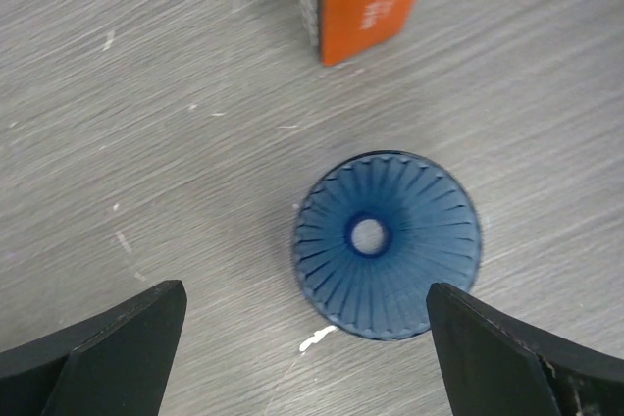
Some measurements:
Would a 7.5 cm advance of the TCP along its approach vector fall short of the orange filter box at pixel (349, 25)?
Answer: Yes.
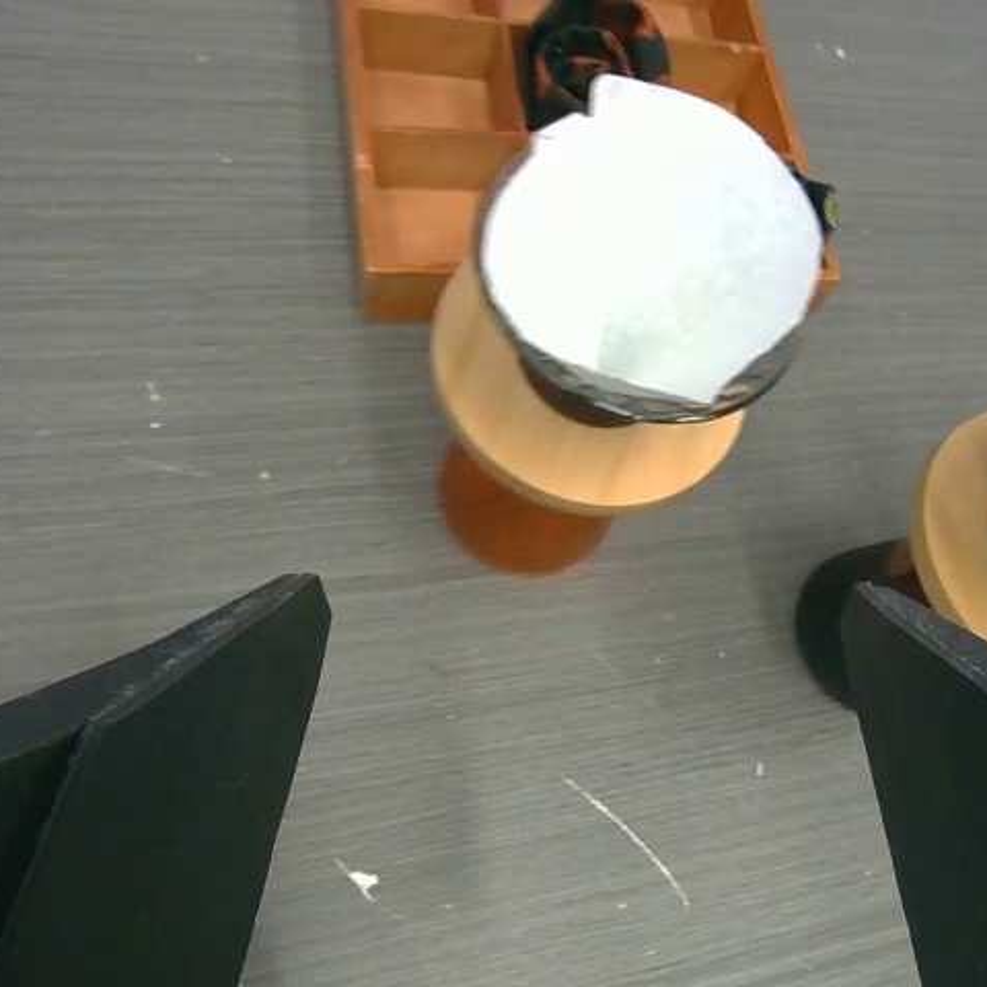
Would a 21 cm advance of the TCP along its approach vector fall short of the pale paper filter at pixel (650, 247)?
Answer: No.
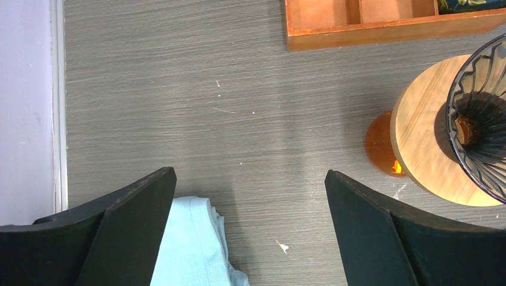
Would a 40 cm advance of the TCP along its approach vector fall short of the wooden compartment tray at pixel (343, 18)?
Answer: No.
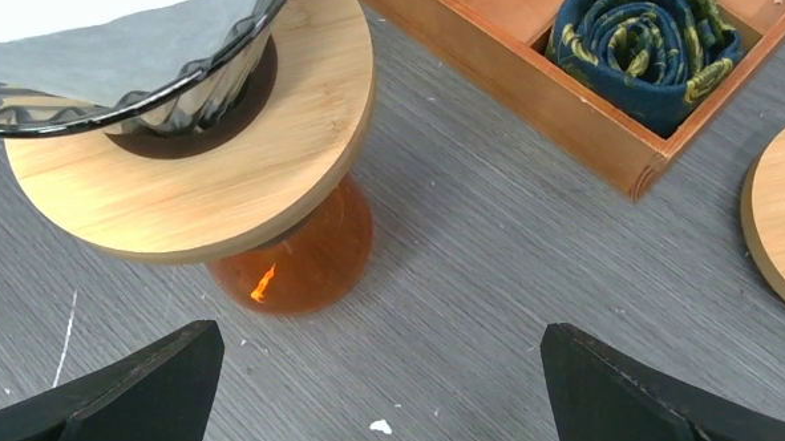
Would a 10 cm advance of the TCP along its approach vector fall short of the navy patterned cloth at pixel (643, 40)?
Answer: Yes.
